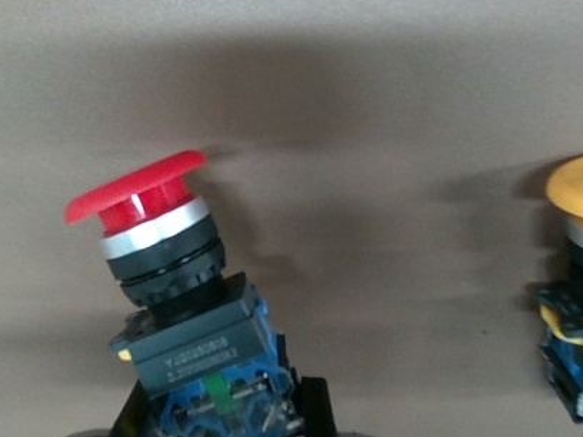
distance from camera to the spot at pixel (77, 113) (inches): 6
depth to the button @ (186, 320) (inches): 5
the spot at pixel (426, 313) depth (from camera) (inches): 7
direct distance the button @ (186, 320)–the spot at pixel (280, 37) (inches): 3
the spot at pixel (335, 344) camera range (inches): 7
